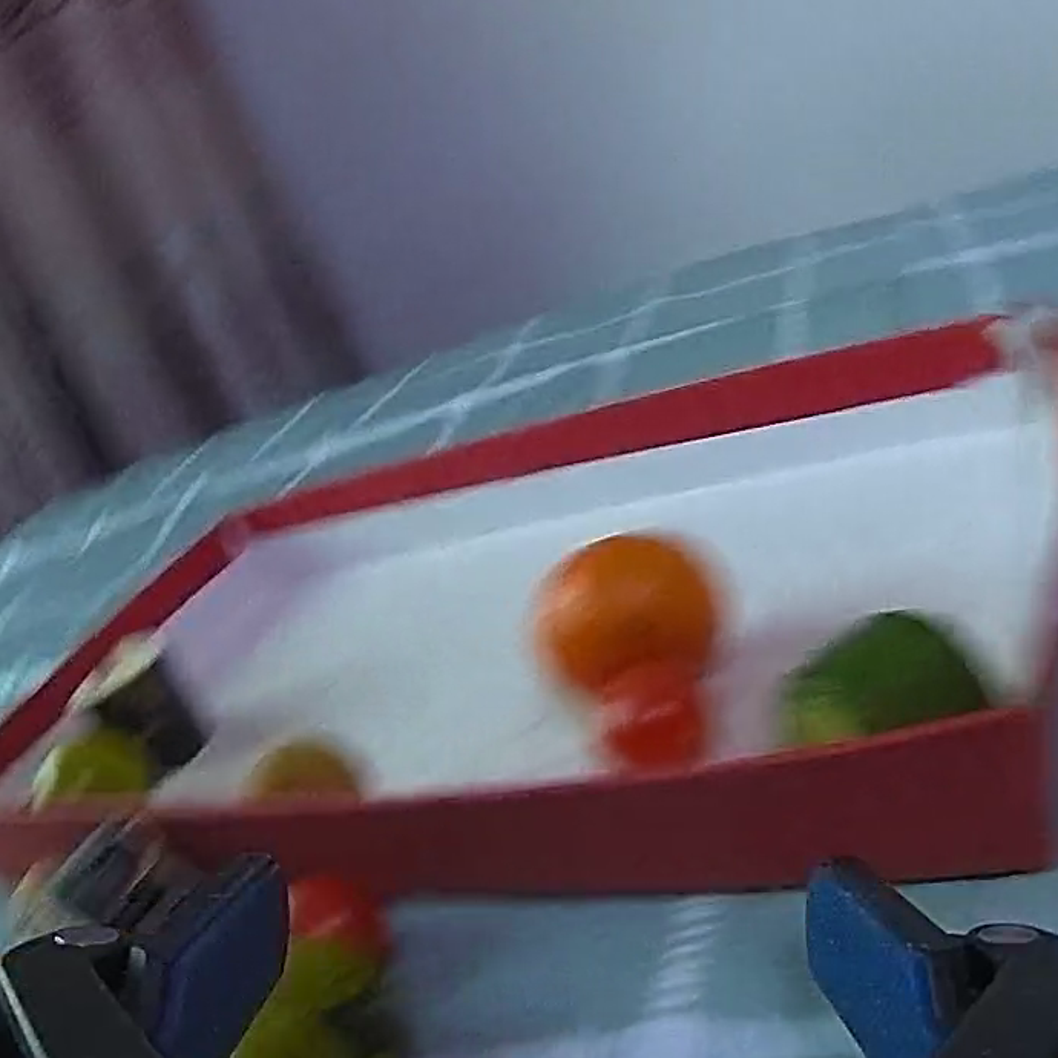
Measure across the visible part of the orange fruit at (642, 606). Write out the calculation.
Actual size ≈ 4.3 cm
Edges: (534, 631), (715, 590)
Apparent size = √((715 - 534)² + (631 - 590)²) = 186 px
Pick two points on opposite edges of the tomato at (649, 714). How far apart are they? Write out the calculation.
Actual size ≈ 2.2 cm
Edges: (598, 714), (704, 714)
Apparent size = 704 - 598 = 106 px
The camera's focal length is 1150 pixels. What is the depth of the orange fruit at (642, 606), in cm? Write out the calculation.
Distance from the camera = focal length × actual size / apparent size = 1150 × 4.3 / 186 = 26.6 cm
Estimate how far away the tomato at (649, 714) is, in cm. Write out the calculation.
Distance from the camera = focal length × actual size / apparent size = 1150 × 2.2 / 106 = 23.9 cm
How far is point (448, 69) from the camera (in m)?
1.226
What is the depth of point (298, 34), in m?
1.281
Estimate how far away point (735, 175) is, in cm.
114.7
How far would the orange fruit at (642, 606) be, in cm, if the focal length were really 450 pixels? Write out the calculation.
Distance from the camera = focal length × actual size / apparent size = 450 × 4.3 / 186 = 10.4 cm
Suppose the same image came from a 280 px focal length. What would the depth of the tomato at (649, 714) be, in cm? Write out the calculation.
Distance from the camera = focal length × actual size / apparent size = 280 × 2.2 / 106 = 5.8 cm
